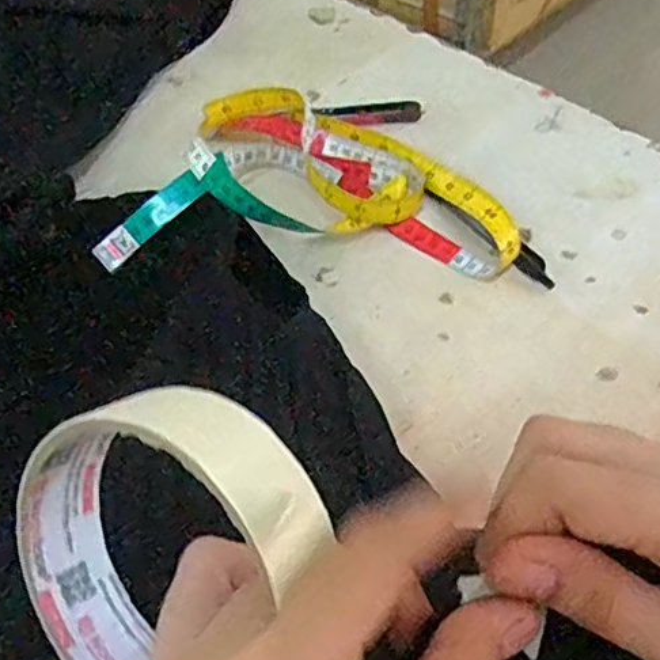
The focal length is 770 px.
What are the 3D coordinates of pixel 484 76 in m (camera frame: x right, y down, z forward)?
(0.125, -0.205, 0.624)

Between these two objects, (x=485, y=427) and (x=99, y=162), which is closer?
(x=485, y=427)

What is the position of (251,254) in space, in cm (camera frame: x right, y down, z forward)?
(-4.9, -4.7, 48.3)

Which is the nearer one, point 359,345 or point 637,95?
point 359,345

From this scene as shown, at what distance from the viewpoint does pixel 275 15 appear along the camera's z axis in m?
0.690

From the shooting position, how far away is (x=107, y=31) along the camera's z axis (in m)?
0.653

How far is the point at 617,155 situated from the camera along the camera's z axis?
559 millimetres

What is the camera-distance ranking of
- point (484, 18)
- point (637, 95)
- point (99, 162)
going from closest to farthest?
point (99, 162)
point (484, 18)
point (637, 95)

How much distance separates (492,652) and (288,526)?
60mm

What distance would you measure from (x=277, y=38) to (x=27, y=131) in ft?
0.753

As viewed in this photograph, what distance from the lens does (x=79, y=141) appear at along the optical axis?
57.9 cm

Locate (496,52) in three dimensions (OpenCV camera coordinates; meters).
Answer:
(0.351, -0.586, 1.627)

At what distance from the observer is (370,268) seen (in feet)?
1.629

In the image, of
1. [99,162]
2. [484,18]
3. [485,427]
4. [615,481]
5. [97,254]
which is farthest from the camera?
[484,18]

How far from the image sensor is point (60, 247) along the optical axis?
19.63 inches

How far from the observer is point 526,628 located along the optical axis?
0.187m

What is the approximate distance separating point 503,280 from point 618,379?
3.70 inches

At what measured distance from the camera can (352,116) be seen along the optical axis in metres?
0.589

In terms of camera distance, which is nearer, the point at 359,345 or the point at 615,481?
the point at 615,481

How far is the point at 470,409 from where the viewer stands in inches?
16.84

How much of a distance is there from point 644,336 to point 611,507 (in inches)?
11.90

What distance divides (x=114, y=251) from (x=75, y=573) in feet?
1.019

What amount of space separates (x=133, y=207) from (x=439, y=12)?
1340mm
